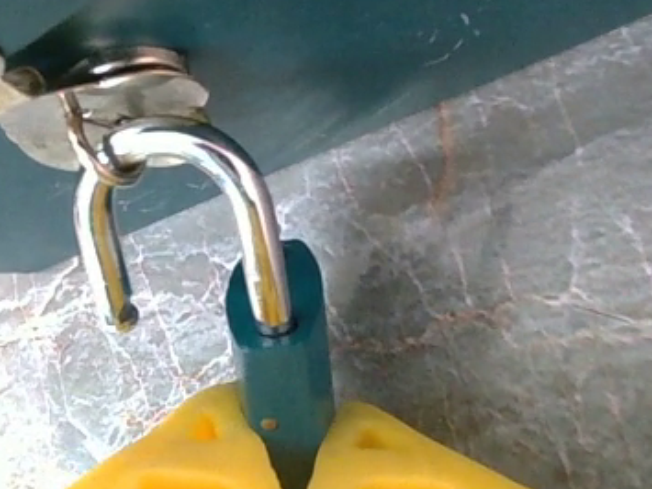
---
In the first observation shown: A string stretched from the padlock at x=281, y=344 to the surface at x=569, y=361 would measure 3.6cm.
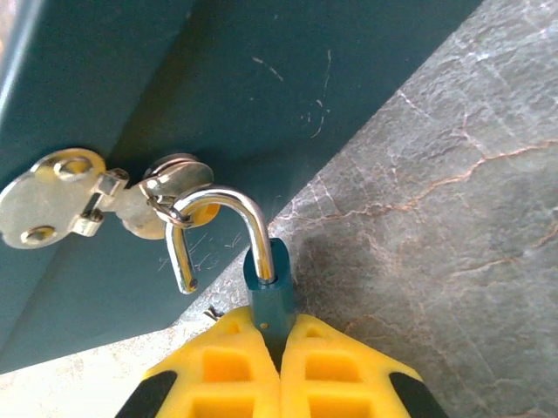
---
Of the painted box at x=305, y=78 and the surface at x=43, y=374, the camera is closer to the painted box at x=305, y=78.
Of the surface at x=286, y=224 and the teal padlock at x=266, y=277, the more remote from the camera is the surface at x=286, y=224.
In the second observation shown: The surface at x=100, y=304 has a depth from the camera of 9.4cm.
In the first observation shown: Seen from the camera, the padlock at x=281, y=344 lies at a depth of 7.9cm.
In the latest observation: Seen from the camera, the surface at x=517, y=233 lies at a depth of 7.0cm.
